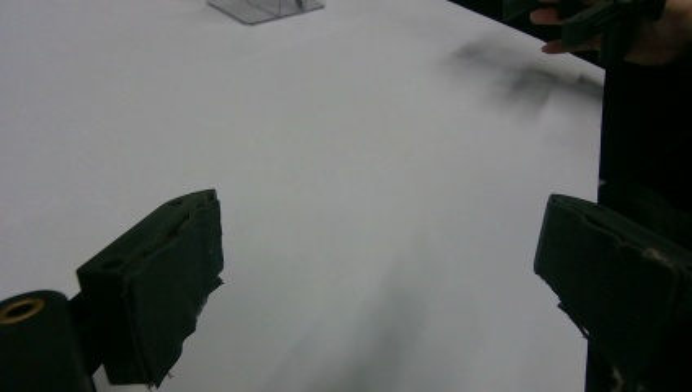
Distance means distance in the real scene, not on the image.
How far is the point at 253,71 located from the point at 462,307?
0.745ft

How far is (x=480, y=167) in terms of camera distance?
0.845ft

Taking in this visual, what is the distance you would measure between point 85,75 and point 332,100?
16.4cm

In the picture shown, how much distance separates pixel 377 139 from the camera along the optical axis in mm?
251

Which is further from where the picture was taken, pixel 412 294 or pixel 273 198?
pixel 273 198

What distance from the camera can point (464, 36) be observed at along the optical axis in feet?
1.50

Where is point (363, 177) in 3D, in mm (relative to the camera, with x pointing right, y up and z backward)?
(10, 12, -219)

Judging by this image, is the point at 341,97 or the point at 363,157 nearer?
the point at 363,157

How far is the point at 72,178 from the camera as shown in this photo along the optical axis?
0.17 meters

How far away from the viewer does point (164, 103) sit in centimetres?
22.5

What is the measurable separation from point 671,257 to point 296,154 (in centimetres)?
18.5

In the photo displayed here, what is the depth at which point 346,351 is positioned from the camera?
0.464ft

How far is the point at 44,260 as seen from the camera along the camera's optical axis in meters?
0.14

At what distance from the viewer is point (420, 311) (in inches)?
6.39

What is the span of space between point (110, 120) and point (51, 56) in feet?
0.26

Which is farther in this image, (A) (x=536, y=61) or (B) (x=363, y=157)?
(A) (x=536, y=61)

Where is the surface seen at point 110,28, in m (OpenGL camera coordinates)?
(-0.183, 0.130, -0.273)
